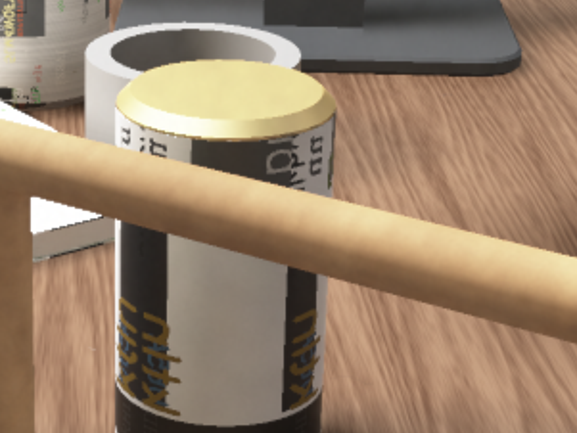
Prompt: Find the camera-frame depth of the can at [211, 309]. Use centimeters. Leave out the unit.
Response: 53.7

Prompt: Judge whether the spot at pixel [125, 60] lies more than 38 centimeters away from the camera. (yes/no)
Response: Yes

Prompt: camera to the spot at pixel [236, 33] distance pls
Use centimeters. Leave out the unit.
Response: 86.1

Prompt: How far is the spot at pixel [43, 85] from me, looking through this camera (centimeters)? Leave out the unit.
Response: 88.4

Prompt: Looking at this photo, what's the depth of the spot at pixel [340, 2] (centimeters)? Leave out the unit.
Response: 100.6

